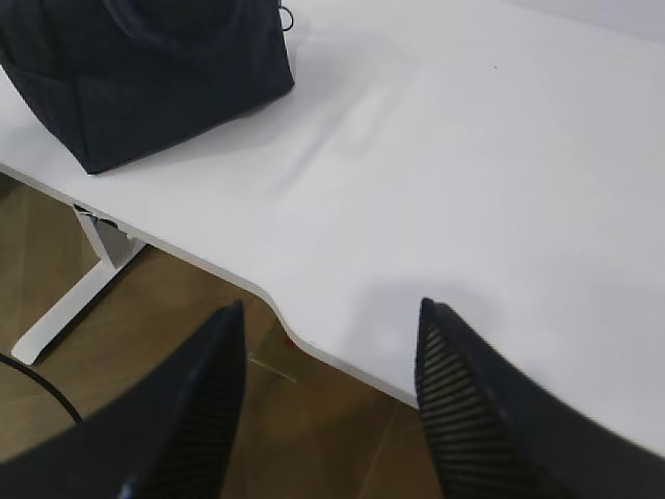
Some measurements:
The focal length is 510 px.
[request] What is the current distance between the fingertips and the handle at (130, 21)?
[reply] 32.1 centimetres
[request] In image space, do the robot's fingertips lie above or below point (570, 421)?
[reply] above
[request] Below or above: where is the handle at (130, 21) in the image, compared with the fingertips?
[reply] above
